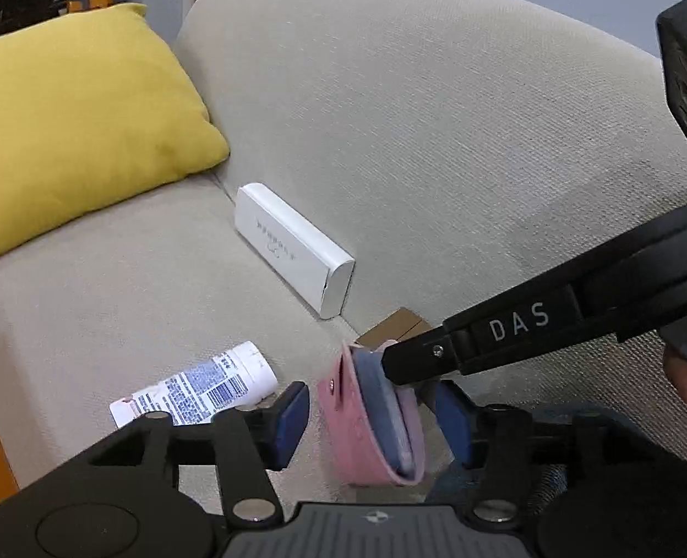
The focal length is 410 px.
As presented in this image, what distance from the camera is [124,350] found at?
291 mm

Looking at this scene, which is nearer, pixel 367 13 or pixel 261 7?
pixel 367 13

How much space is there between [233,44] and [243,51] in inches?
1.35

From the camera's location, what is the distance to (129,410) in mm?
232

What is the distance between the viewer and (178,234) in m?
0.399

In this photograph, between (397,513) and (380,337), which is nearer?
(397,513)

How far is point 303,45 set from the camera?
35.4 centimetres

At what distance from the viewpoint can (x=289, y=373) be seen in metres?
0.298

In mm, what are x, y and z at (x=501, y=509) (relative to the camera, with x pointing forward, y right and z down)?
(57, 26, 39)

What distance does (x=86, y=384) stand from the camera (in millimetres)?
262

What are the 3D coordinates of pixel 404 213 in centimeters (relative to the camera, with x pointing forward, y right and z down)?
(29.2, 4.4, -4.7)

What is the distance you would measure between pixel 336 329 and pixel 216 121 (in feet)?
1.043

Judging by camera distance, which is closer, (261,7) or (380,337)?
(380,337)

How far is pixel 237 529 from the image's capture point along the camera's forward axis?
57 millimetres

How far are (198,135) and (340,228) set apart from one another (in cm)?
22.8

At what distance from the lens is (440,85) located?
256 millimetres

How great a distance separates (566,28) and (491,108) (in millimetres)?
76

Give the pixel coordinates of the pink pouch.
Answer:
(374, 420)
